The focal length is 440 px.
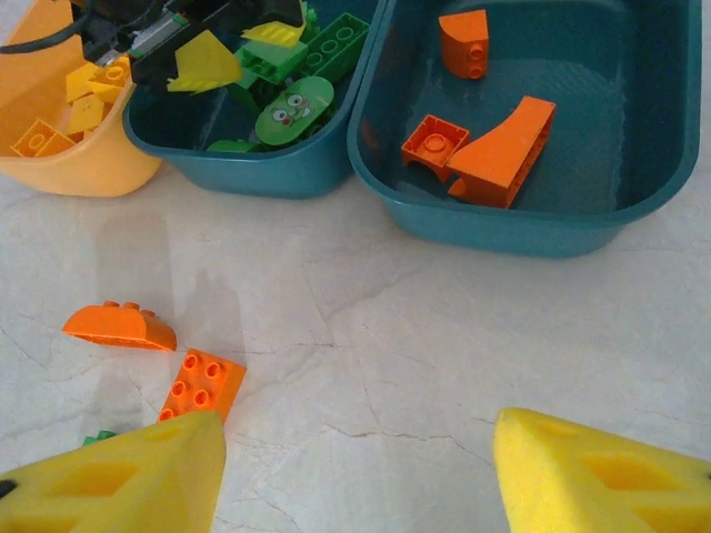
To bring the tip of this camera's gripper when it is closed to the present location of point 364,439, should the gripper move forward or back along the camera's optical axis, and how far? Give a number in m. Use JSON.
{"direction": "forward", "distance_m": 0.143}

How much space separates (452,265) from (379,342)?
0.06 m

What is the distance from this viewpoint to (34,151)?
33.5 centimetres

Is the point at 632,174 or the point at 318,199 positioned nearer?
the point at 632,174

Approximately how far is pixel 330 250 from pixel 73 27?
0.18m

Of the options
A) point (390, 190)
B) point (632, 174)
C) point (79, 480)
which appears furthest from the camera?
point (632, 174)

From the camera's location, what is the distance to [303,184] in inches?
11.03

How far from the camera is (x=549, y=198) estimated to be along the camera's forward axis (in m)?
0.26

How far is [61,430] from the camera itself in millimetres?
280

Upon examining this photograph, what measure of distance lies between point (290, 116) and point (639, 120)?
8.51 inches

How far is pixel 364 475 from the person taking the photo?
22.9cm

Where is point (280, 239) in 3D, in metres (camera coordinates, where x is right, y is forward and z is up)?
(-0.048, 0.300, 0.020)

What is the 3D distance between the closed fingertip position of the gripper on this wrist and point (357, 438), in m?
0.15

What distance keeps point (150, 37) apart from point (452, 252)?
0.651 feet

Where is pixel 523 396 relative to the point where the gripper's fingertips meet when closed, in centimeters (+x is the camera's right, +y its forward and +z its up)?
(8.9, 13.3, -3.2)

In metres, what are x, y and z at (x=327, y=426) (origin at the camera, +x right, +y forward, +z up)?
(-0.013, 0.243, -0.089)

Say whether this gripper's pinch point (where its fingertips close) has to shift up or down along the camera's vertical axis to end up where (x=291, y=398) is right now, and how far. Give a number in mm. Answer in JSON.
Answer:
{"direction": "down", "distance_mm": 41}

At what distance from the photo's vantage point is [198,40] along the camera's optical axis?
270mm

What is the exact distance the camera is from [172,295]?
0.30 meters

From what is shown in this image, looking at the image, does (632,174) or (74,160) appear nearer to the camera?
(632,174)

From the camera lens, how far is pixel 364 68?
25.3cm

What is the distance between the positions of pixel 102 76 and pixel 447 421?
1.159 feet

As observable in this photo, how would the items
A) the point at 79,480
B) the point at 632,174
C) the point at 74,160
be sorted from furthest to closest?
the point at 74,160 → the point at 632,174 → the point at 79,480

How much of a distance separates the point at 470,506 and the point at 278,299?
0.16 meters

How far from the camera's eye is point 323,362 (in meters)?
0.26

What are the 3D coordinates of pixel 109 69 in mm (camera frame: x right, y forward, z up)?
(-187, 335, 154)

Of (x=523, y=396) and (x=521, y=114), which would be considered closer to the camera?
(x=523, y=396)
